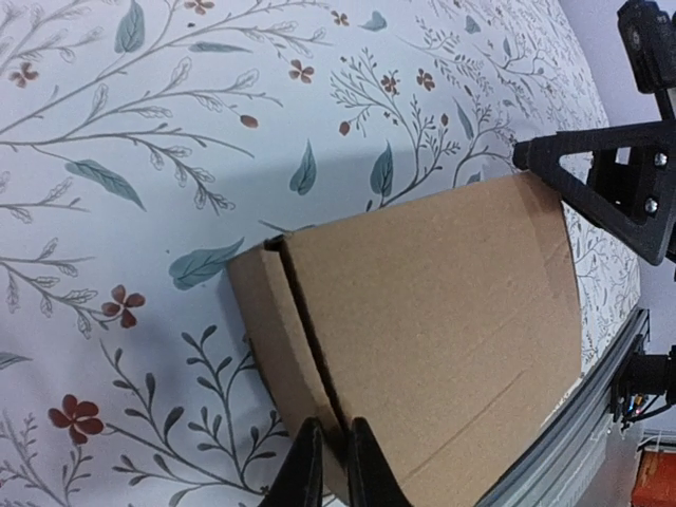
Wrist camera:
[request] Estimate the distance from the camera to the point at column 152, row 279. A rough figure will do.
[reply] 119 mm from the camera.
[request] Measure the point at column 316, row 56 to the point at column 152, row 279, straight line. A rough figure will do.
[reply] Just about 135 mm.
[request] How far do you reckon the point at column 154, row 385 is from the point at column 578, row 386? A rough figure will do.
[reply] That's roughly 373 mm.
